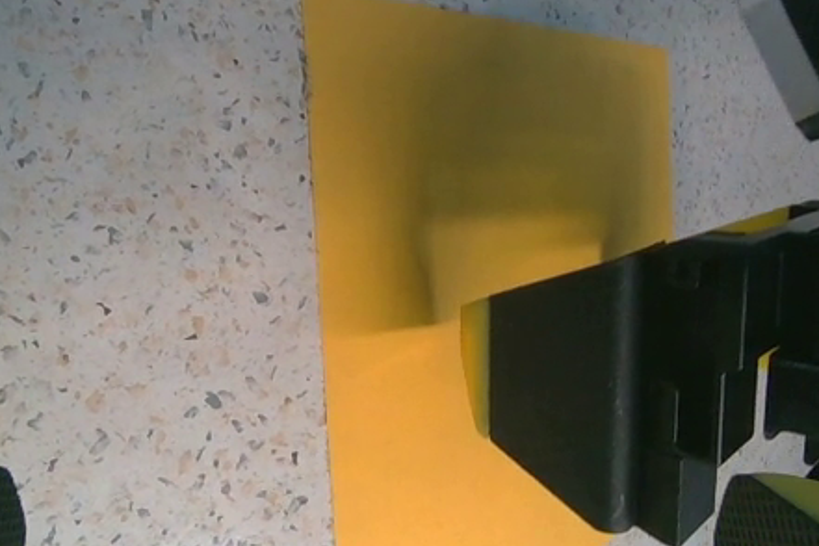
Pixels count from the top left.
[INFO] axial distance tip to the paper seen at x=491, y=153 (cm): 15.3
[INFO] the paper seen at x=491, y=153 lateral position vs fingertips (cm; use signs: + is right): 3.9
